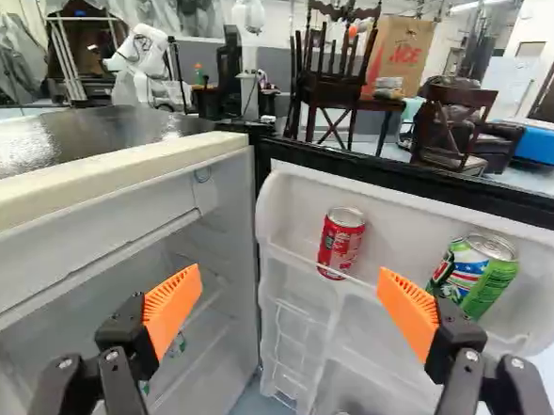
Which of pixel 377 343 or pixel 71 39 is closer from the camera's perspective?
pixel 377 343

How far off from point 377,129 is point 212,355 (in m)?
4.017

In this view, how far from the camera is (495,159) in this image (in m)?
2.394

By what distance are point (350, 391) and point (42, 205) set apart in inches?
24.21

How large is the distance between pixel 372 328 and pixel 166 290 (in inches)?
13.32

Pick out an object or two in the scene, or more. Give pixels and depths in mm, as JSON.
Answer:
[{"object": "red can", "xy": [341, 242], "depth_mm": 293}, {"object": "green can", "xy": [478, 275], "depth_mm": 215}, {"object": "open fridge door", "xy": [405, 214], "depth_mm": 288}]

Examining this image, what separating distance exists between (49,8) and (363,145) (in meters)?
5.167

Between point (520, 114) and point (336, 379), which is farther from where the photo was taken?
point (520, 114)

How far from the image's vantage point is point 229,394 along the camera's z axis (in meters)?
0.660

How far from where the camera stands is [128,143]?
0.298 meters

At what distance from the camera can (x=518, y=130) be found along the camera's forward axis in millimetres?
2292

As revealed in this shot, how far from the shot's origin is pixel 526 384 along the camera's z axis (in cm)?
7.7

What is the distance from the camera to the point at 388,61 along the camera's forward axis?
207.4 centimetres

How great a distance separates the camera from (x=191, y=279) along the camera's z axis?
0.164 metres

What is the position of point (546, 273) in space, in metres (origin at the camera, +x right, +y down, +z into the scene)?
(0.296, 0.072, 0.216)

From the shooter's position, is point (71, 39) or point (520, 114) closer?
point (71, 39)

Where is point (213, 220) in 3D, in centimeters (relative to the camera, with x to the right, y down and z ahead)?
(-13.9, 3.0, 51.4)

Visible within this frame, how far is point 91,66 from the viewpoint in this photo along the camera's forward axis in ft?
15.039
